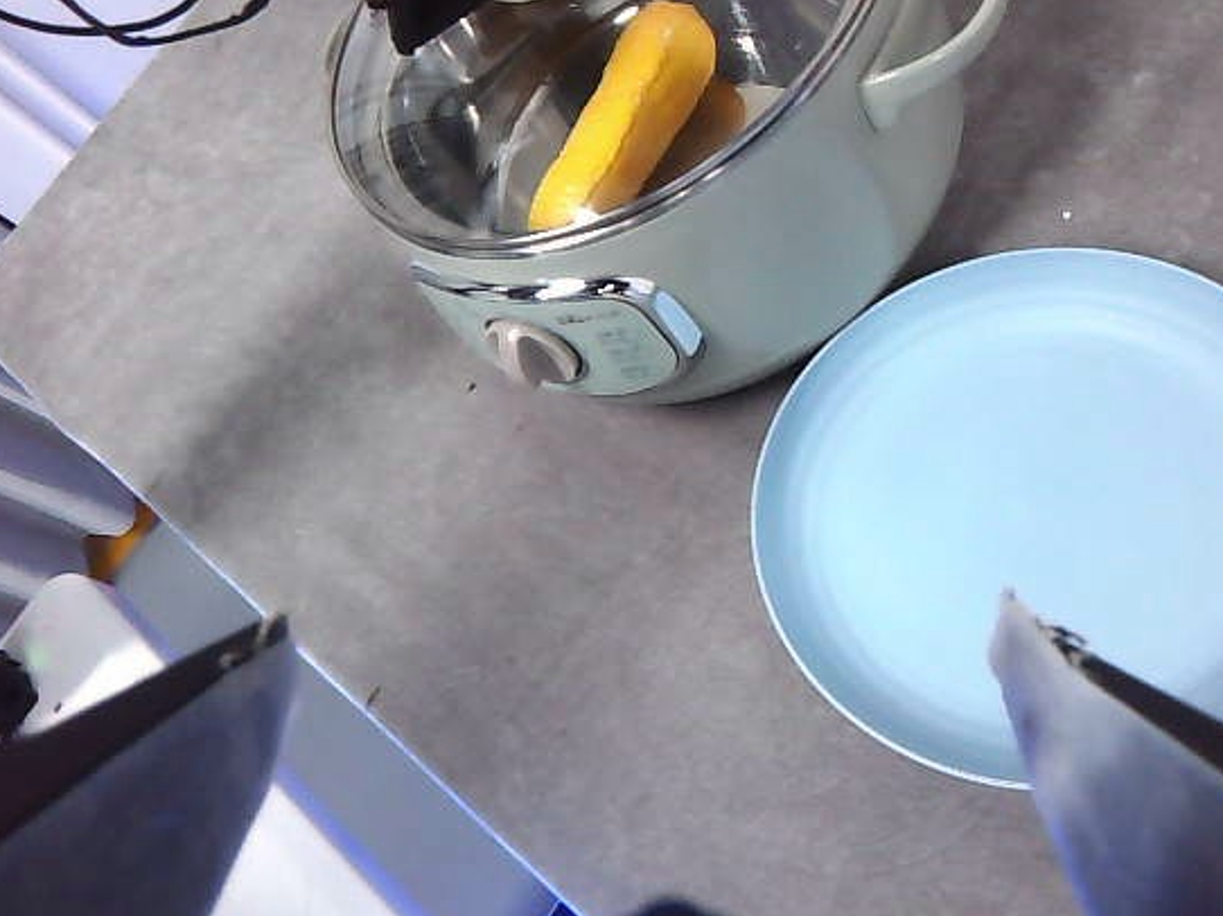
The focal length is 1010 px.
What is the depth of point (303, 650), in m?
0.488
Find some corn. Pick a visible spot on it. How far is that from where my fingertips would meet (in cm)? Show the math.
Where the fingertips would meet: at (656, 642), depth ~ 13.4 cm
Corn: at (628, 100), depth ~ 43.4 cm
Forward = object depth - fingertip depth = 43.4 - 13.4 = 30.0 cm
Right of the fingertips ~ -1.2 cm
Down from the fingertips ~ -17.3 cm
Distance = sqrt(forward**2 + right**2 + down**2) = sqrt(30.0**2 + (-1.2)**2 + (-17.3)**2) = 34.7 cm
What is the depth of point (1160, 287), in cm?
37.5
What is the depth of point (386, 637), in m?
0.474
